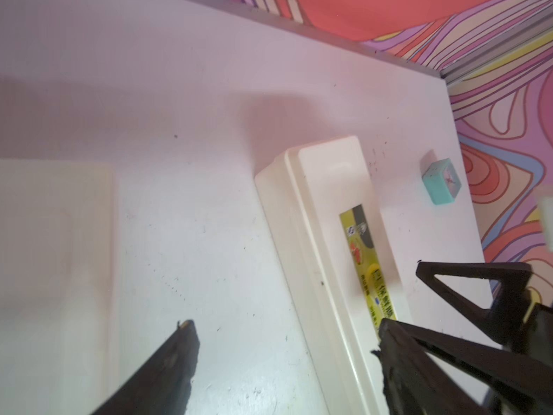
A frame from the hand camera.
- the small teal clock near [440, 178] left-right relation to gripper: Right.
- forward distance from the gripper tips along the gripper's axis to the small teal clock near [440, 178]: 32 centimetres.
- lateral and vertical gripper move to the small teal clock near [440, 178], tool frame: Right 27 centimetres, then down 7 centimetres.
